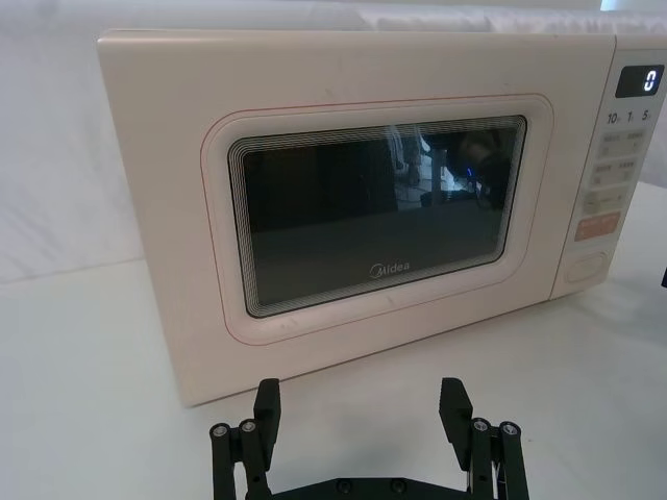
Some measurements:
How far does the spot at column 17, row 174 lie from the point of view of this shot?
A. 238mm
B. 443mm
B. 443mm
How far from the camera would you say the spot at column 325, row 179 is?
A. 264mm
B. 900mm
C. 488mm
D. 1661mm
A. 264mm
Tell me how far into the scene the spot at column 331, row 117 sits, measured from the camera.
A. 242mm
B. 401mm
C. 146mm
A. 242mm
